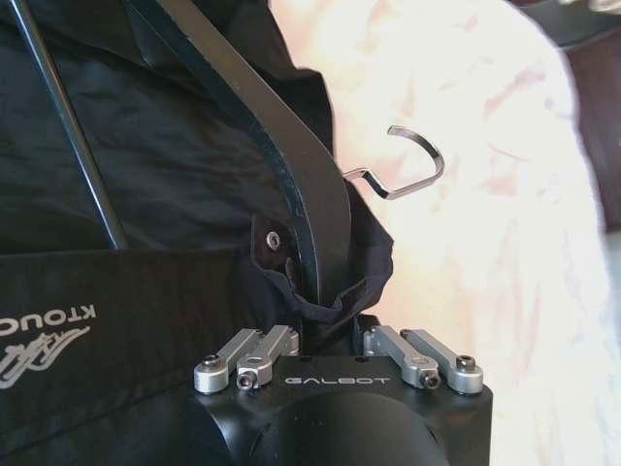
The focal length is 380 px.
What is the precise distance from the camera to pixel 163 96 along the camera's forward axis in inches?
9.57

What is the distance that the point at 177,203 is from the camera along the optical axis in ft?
0.75

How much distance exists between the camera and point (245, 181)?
0.26 metres

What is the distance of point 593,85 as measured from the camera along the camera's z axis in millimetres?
2221

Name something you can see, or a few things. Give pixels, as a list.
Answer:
- hanger (320, 223)

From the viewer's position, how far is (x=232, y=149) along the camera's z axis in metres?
0.26

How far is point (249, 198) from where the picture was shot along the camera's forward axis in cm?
26.0

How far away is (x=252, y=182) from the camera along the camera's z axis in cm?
26.6

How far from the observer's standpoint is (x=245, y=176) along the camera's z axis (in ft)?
0.86

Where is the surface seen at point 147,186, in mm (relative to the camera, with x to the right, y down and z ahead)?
(-93, -28, 224)
